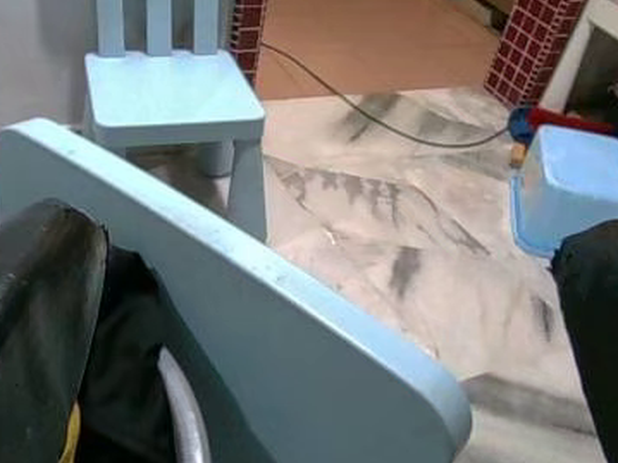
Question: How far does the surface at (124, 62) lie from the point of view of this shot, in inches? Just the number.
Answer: 50.3

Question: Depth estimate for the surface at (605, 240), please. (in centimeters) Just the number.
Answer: 9.4

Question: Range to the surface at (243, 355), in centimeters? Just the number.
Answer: 41.8

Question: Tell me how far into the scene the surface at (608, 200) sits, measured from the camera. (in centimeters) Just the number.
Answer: 140.7

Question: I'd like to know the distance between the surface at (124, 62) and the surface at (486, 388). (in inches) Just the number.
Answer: 33.9

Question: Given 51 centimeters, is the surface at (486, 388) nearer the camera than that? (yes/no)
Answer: No

